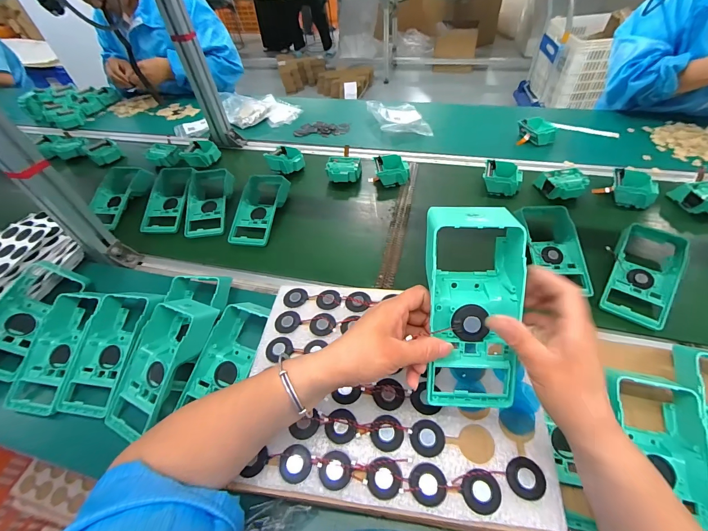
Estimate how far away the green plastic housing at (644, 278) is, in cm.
52.7
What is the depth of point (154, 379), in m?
0.433
